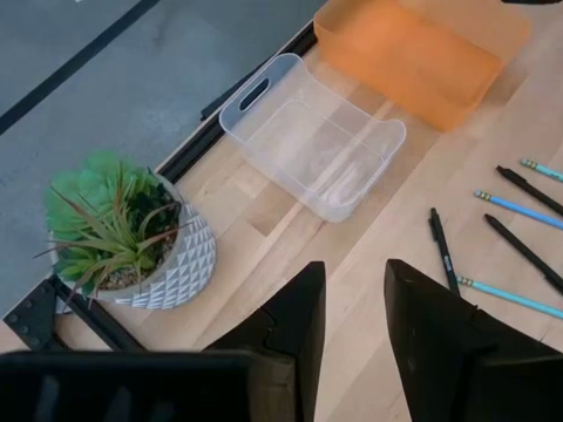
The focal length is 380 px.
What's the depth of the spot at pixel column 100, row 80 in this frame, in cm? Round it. 167 cm
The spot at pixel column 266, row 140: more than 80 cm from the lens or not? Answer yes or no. no
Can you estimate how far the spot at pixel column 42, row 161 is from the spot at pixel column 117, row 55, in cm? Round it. 55 cm
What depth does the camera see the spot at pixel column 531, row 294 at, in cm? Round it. 43 cm
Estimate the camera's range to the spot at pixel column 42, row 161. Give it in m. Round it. 1.55 m
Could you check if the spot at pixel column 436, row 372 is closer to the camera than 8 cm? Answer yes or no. yes
